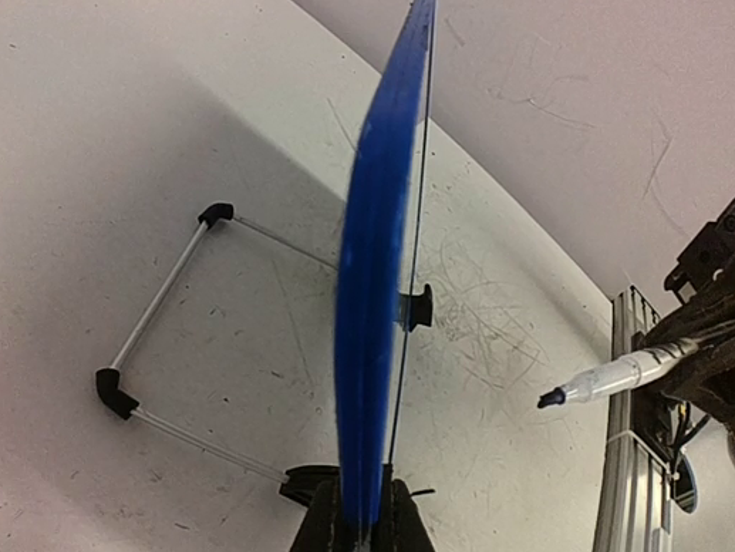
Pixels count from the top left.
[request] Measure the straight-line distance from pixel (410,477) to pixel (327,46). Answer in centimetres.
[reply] 55.9 cm.
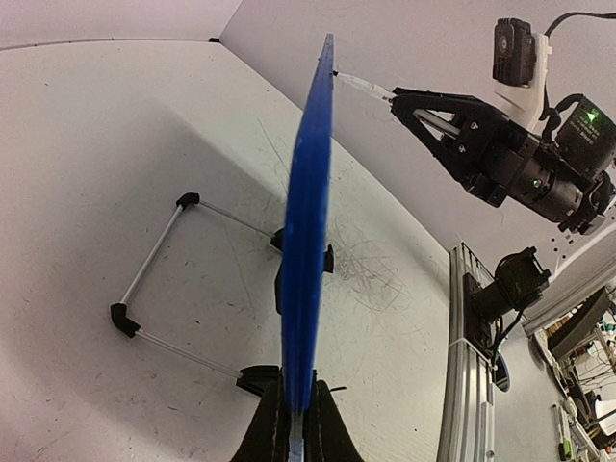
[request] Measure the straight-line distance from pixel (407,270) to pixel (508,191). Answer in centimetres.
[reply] 29.2 cm.
